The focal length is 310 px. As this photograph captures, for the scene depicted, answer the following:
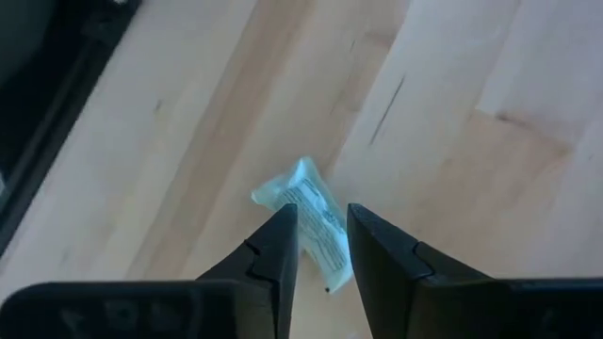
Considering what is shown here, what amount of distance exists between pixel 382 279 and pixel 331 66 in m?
0.107

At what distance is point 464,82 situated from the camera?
0.138m

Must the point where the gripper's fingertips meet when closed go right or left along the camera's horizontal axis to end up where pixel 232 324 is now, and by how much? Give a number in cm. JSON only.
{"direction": "left", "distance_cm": 1.9}

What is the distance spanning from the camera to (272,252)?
0.070 meters

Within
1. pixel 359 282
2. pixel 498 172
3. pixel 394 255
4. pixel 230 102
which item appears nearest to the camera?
pixel 394 255

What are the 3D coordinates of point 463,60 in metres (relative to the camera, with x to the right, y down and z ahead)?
(0.075, -0.050, 0.140)

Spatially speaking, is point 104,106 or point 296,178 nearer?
point 296,178

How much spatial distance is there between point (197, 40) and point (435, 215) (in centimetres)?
14.6

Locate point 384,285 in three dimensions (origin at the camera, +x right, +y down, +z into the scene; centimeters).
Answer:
(2.0, 2.7, 7.1)

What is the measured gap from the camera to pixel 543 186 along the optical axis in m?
0.127

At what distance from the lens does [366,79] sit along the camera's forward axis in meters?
0.145

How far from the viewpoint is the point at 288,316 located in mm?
85

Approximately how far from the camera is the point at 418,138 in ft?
0.451

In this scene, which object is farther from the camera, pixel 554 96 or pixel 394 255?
pixel 554 96

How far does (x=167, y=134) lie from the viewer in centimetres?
15.6

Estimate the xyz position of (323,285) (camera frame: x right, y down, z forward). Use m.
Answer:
(0.010, 0.051, 0.134)

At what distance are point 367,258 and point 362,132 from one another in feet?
0.239

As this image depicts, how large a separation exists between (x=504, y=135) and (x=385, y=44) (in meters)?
0.067

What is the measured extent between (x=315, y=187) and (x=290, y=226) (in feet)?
0.156

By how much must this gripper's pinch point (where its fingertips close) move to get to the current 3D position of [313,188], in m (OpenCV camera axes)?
(-0.005, -0.010, 0.022)

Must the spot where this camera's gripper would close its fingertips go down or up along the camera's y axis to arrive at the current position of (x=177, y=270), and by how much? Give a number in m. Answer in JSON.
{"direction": "down", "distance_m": 0.030}

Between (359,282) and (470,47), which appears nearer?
(359,282)

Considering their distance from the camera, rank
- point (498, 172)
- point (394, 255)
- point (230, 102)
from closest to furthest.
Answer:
point (394, 255), point (498, 172), point (230, 102)

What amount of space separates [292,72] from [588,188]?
0.447 feet

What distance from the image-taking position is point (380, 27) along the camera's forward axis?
148 millimetres

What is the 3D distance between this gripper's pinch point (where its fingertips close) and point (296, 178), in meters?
0.033

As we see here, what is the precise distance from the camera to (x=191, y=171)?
0.151 m
